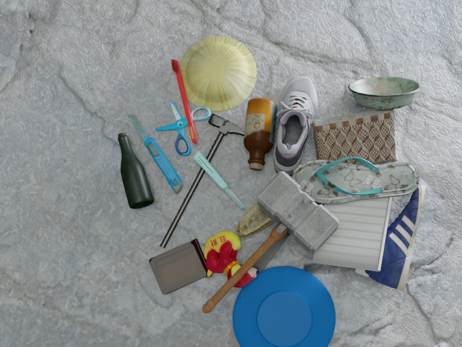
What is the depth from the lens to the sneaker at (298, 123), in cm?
113.3
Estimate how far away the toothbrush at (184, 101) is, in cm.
118.8
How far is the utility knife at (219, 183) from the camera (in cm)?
116.1
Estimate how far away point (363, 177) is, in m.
1.061
